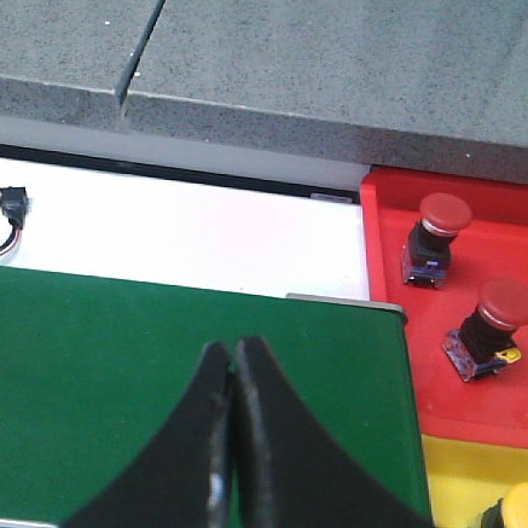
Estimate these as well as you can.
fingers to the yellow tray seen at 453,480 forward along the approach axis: 20.1 cm
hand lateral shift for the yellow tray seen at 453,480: right 13.5 cm
